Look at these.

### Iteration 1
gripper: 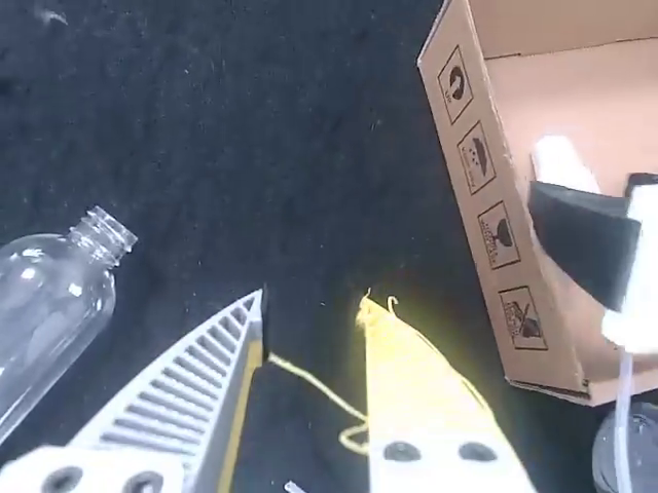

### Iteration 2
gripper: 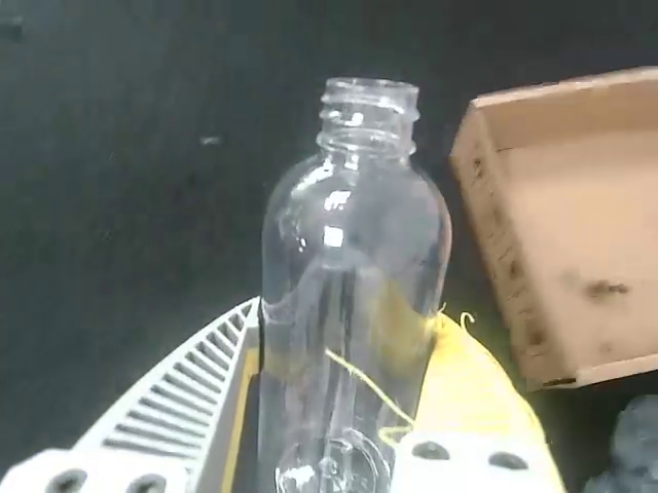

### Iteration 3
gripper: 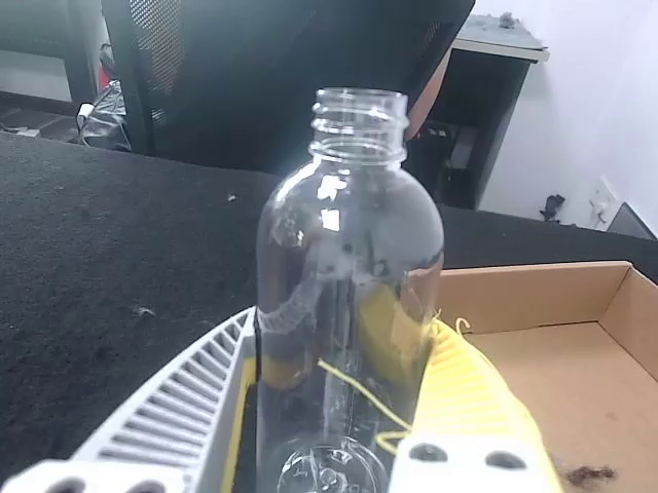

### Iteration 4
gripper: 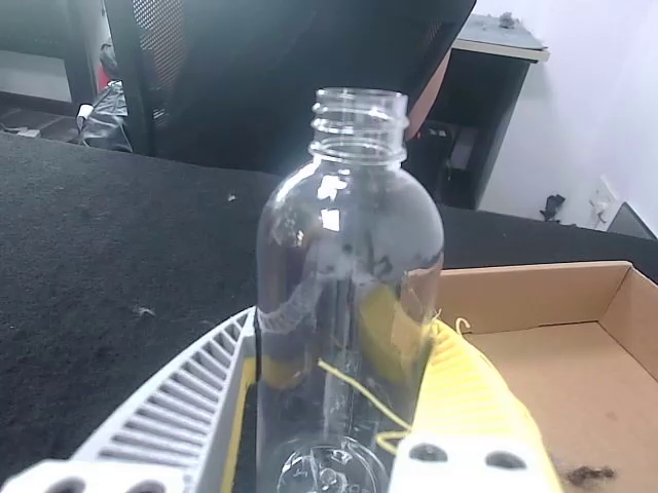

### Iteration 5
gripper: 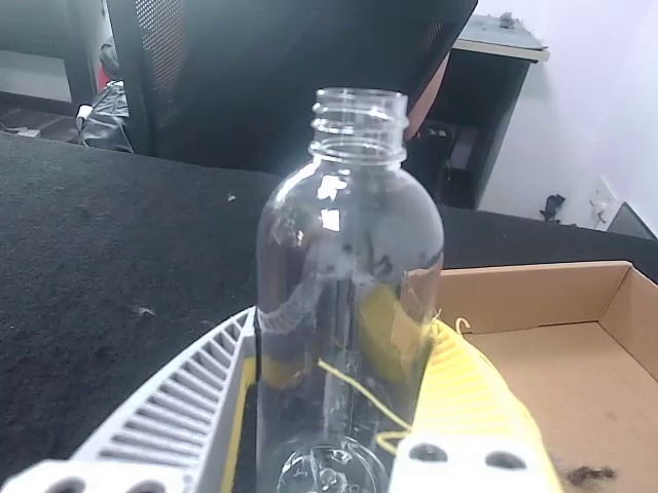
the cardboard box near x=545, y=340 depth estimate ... 30.9cm
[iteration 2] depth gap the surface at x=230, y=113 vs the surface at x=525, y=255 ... 9.2cm
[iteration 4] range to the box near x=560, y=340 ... 31.1cm
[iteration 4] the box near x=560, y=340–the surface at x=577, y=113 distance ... 156.0cm
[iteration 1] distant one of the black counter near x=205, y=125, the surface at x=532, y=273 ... the black counter near x=205, y=125
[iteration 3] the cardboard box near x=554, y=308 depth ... 31.2cm
